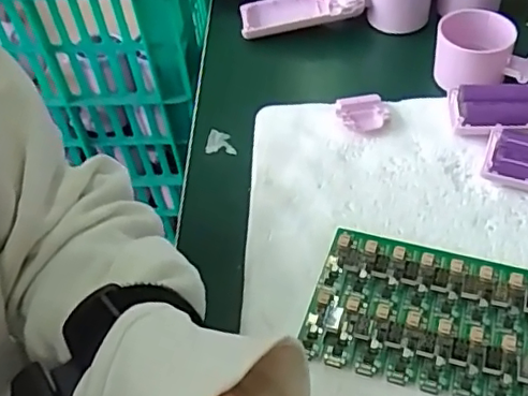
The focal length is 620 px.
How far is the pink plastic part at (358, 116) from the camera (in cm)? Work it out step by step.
Edges: (335, 113), (389, 113)
Actual size ≈ 3.9 cm
Size in the image = 389 - 335 = 54 px
Depth = focal length * actual size / size in the image = 620 * 3.9 / 54 = 44.8 cm
